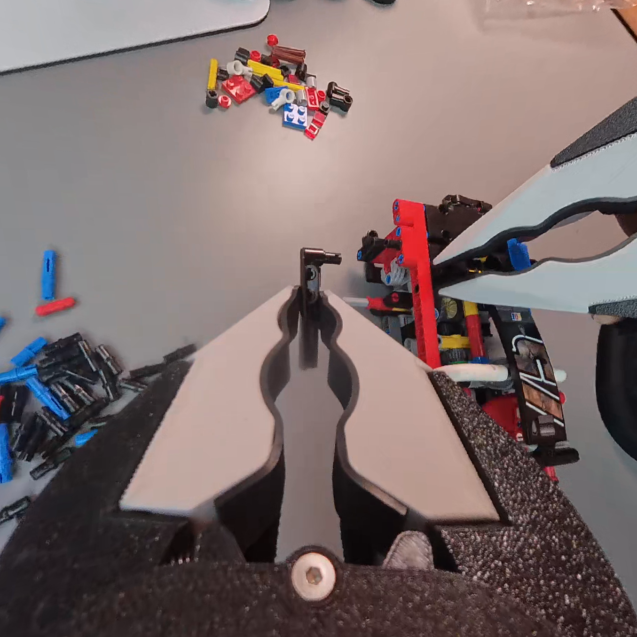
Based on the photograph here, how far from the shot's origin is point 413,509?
2.48 inches

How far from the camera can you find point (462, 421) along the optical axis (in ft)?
0.266

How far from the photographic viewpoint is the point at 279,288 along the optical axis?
0.731ft

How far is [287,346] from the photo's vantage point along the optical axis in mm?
106

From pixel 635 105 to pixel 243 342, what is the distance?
6.95 inches

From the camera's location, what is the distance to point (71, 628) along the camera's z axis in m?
0.044

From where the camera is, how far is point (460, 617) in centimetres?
4.7

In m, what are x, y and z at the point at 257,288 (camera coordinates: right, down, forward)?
(-0.035, -0.016, 0.218)

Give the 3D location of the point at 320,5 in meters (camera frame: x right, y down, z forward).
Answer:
(0.001, -0.244, 0.308)

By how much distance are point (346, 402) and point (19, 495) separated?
15.0 cm

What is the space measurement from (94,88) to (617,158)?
26.3cm

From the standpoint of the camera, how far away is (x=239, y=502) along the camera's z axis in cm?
6.6

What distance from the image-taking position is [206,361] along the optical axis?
9.6 cm

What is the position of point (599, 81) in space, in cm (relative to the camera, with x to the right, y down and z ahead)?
(30.8, -25.8, 43.6)

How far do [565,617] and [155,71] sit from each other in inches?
11.72

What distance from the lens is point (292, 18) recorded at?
0.293m
